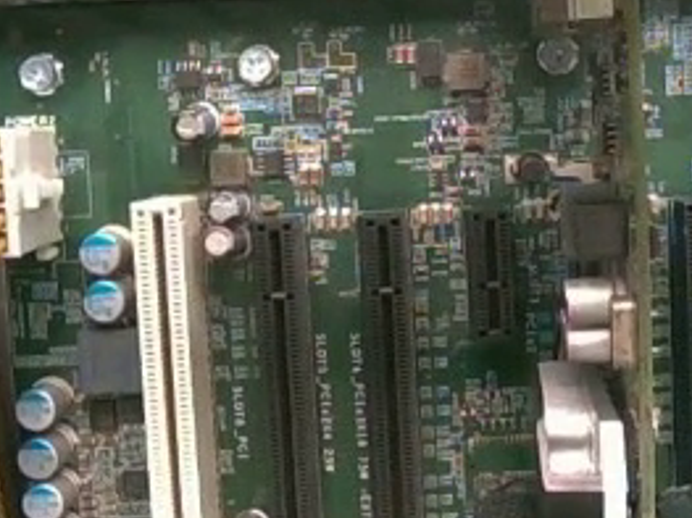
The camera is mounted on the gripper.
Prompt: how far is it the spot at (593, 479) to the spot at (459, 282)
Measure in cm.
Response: The spot at (459, 282) lies at a distance from the spot at (593, 479) of about 7.5 cm.

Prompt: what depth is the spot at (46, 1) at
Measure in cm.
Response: The depth of the spot at (46, 1) is 20.2 cm.

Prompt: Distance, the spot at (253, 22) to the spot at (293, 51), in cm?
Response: A straight line from the spot at (253, 22) to the spot at (293, 51) would be 0.9 cm long.

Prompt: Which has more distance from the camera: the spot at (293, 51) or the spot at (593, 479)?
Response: From the camera's viewpoint, the farther of the spot at (593, 479) and the spot at (293, 51) is the spot at (293, 51).

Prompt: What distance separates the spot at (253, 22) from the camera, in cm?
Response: From the viewpoint of this photo, the spot at (253, 22) is 20.6 cm away.

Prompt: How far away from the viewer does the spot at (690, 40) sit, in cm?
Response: Measured from the camera, the spot at (690, 40) is 19.5 cm away.

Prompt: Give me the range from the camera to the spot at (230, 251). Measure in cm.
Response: From where the picture was taken, the spot at (230, 251) is about 20.2 cm away.

